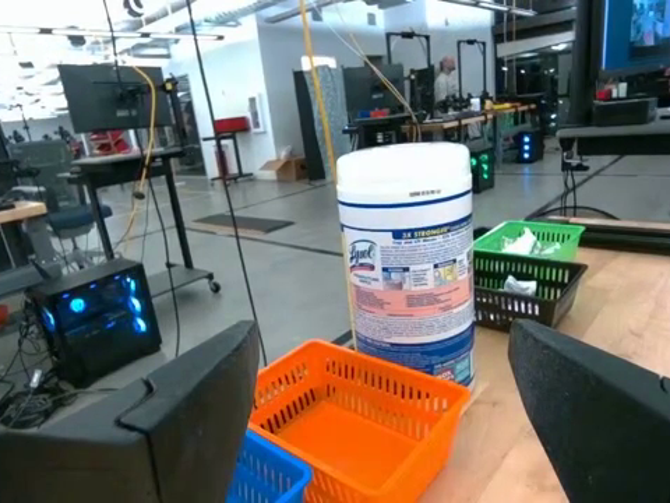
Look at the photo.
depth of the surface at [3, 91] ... 4.4 meters
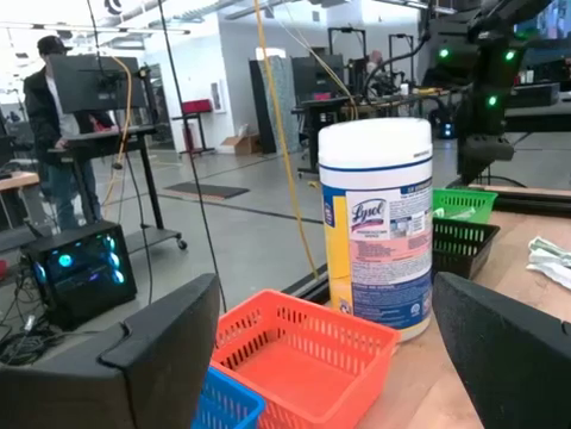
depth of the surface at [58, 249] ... 1.9 meters
